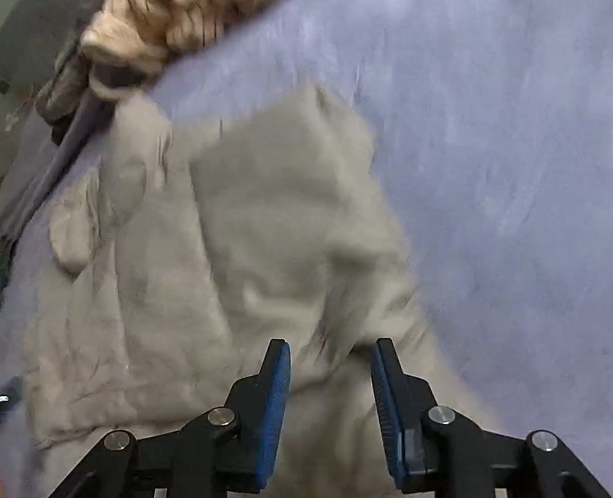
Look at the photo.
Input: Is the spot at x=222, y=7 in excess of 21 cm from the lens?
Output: Yes
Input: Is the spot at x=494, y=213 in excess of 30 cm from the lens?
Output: No
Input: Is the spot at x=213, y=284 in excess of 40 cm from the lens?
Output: No
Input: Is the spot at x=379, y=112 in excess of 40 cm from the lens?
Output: No
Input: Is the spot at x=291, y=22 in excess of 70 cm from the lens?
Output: No
